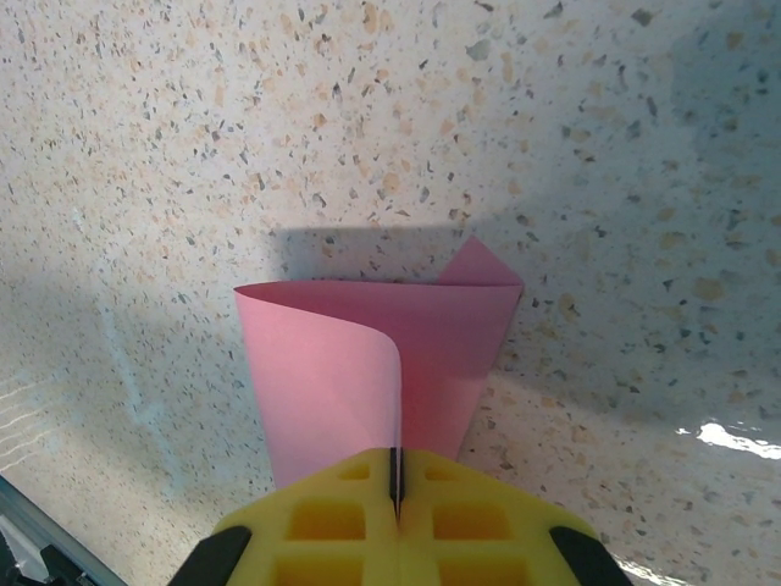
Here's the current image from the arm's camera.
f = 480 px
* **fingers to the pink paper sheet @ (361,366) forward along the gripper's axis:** 3.7 cm
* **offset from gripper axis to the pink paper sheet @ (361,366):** Left 1.0 cm, up 0.0 cm
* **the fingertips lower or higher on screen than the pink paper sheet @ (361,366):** Lower
